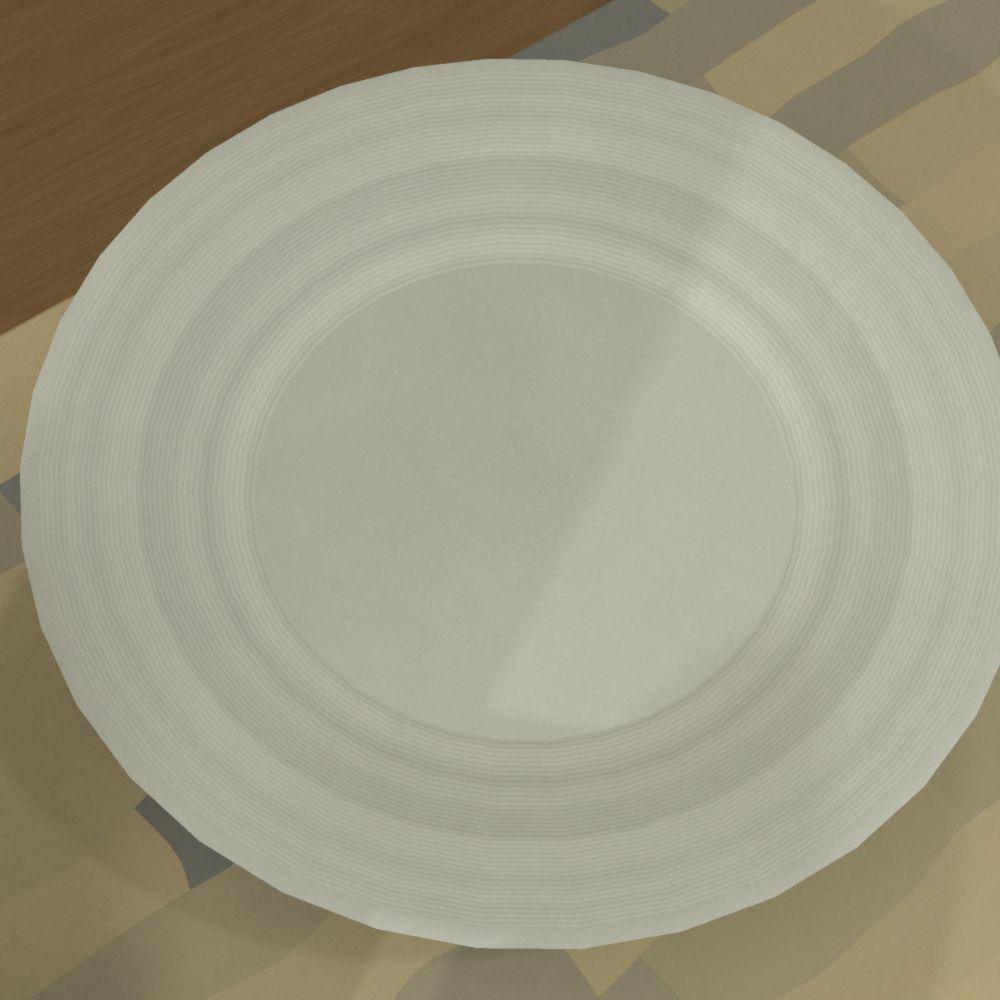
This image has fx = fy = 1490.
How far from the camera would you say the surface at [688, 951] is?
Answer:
25.2 centimeters
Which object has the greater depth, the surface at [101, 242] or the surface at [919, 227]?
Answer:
the surface at [101, 242]
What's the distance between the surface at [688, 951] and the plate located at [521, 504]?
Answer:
8.7 centimeters
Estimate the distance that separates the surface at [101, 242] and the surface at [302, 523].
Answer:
126.2 centimeters
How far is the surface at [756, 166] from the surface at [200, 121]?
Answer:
132.5 centimeters
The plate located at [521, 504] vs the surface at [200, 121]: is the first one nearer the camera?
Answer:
yep
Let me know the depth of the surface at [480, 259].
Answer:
31.1 centimeters
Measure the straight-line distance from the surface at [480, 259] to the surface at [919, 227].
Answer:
9.6 centimeters
